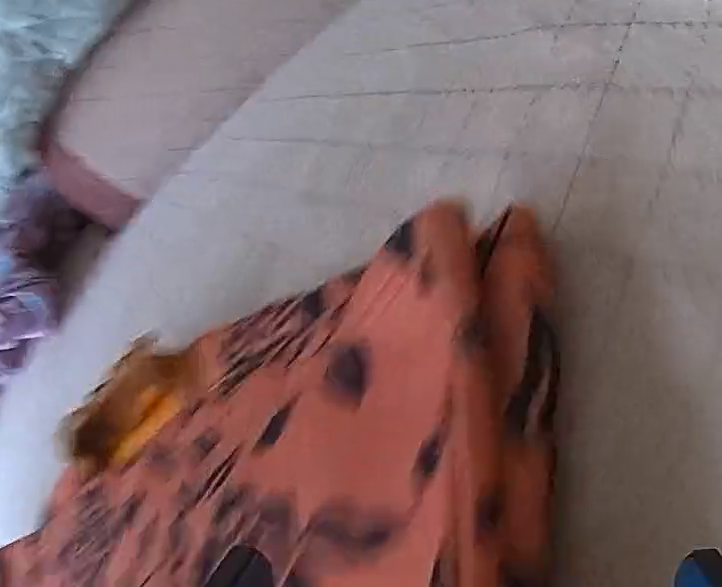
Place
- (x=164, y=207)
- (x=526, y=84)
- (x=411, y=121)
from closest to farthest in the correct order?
(x=526, y=84), (x=411, y=121), (x=164, y=207)

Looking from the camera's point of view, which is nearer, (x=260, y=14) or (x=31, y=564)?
(x=31, y=564)

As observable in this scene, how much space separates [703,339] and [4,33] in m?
0.571

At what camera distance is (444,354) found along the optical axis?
0.517 ft

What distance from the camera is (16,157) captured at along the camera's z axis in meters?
0.552

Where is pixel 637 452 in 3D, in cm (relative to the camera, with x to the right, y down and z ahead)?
(6.4, 3.6, 12.9)

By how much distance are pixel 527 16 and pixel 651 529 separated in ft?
0.757

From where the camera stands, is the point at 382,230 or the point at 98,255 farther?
the point at 98,255

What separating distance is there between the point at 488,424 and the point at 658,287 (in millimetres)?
58

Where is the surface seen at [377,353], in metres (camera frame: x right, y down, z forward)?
(0.005, 0.017, 0.179)

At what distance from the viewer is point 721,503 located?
0.109 metres

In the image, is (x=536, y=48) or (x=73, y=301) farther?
(x=73, y=301)

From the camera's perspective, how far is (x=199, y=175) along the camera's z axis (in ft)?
1.617

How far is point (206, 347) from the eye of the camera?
29.6cm

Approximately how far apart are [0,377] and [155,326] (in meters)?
0.423

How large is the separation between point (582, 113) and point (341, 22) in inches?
12.02

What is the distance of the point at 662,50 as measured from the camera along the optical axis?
0.184 m

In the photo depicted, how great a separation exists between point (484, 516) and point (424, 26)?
0.288 metres

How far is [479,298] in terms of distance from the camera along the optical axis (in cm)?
16.3

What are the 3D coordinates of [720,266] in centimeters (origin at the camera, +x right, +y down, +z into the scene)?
(8.9, -0.9, 13.5)

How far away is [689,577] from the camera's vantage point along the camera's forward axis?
0.085m

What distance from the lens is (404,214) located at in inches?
9.72

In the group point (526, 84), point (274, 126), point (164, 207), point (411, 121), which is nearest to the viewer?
point (526, 84)
